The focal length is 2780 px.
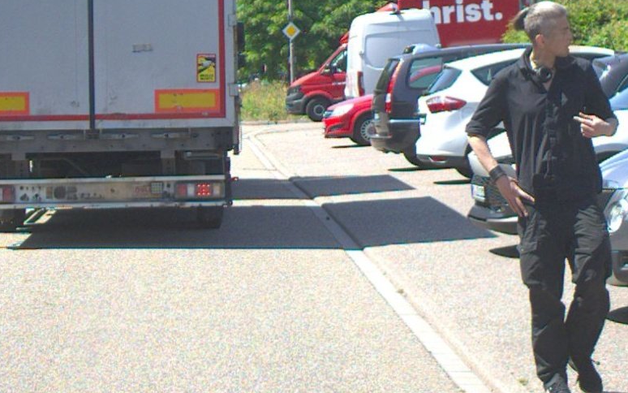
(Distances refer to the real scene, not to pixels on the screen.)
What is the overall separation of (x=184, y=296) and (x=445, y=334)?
2.78 meters

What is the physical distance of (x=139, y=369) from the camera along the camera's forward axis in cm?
1470

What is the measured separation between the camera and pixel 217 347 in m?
15.8

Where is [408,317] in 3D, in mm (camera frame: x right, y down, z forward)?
(606, 769, 17900)

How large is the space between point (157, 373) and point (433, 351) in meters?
1.97

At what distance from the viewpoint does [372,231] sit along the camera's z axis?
86.5 feet

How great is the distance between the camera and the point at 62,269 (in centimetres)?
2169

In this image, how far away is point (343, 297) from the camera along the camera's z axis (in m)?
19.2

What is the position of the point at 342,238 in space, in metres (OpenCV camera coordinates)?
(0.26, 0.38, 25.42)

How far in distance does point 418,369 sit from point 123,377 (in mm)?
1638

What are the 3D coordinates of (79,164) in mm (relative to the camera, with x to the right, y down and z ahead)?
(-2300, -311, 27174)

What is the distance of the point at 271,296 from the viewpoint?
1927 cm

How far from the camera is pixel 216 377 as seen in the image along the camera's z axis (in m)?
14.3

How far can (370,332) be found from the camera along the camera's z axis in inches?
660

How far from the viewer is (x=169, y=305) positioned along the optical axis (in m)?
18.3

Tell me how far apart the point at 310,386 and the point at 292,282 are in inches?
264
